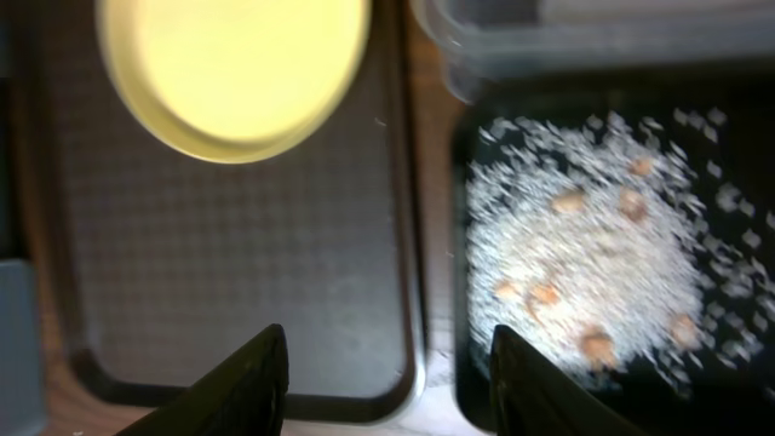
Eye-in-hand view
Does the brown tray at [200, 252] lie left or right of the jaws?
Easy: left.
Would the hand remain short of the black tray at [730, 406] following a 0.1 m forward move along its axis? Reply YES or NO.
NO
How deep is the brown tray at [200, 252] relative to the fingertips, in the gripper's pointing direction (meters)?
Roughly 0.181 m.
Which way should you move, and how far in each direction, so you point directly at the black tray at [730, 406] (meters)?
You'd go 0.197 m to the right and 0.119 m down.
